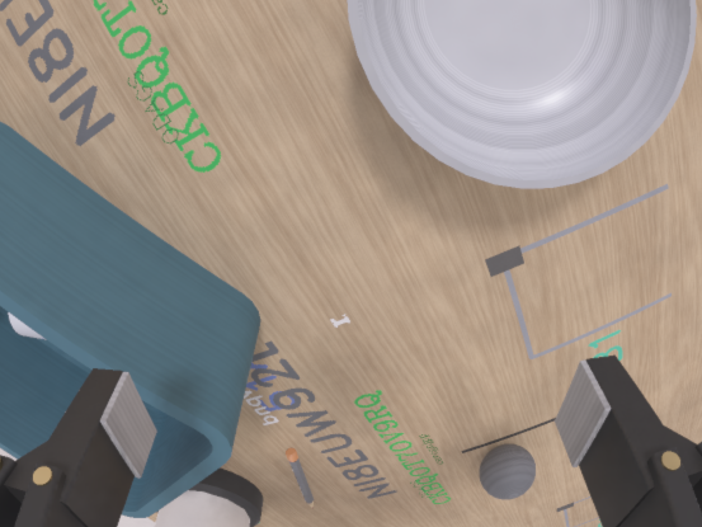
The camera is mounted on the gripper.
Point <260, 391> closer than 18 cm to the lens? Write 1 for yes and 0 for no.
0
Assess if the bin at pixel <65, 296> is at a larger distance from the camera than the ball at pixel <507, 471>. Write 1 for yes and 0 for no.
0
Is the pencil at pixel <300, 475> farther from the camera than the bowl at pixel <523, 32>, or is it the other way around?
the pencil
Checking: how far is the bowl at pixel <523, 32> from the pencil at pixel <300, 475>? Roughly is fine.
30 cm
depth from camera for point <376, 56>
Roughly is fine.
13 cm
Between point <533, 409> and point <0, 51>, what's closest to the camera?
point <0, 51>
